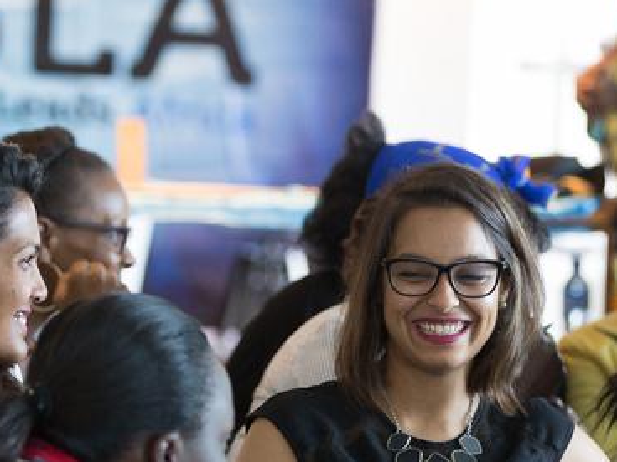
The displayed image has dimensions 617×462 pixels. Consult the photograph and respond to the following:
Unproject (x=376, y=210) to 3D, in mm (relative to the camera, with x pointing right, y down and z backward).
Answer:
(99, -31, -2987)

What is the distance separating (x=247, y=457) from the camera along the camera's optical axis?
2.87 meters

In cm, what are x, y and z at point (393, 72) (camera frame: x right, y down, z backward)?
(39, -73, -944)

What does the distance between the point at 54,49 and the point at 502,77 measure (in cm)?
205

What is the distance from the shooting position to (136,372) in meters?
2.03

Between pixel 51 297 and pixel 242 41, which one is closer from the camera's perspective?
pixel 51 297

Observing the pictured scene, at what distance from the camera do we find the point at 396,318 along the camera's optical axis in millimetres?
2903

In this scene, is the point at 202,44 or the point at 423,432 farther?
the point at 202,44

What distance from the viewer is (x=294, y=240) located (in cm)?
901

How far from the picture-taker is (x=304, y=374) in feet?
11.1

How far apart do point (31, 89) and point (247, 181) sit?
106cm

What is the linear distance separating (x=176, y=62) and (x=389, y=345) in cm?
667

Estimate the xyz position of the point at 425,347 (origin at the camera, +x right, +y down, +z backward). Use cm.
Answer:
(16, 16, -287)

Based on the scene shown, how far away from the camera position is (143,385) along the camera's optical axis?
80.0 inches

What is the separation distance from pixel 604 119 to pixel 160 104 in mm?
4076

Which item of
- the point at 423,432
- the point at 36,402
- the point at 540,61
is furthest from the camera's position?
the point at 540,61

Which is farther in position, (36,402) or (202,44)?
(202,44)

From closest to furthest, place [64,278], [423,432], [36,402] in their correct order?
[36,402], [423,432], [64,278]

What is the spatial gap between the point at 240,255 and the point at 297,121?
69 centimetres

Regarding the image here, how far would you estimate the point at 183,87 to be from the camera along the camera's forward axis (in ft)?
31.2

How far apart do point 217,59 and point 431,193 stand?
6647 mm

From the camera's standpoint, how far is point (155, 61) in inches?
374

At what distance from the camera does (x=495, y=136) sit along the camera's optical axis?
9.27 metres
